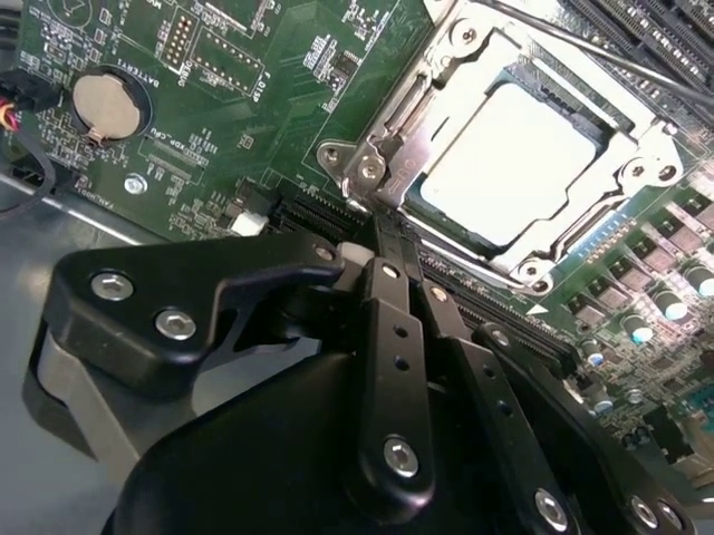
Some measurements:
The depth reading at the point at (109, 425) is 6 centimeters.
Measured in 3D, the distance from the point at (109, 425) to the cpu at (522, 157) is 13 centimeters.
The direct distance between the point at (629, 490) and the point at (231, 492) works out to 7 centimeters.
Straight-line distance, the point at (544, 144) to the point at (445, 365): 8 centimeters.
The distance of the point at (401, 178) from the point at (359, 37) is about 4 centimeters.
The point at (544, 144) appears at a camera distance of 13 centimeters.
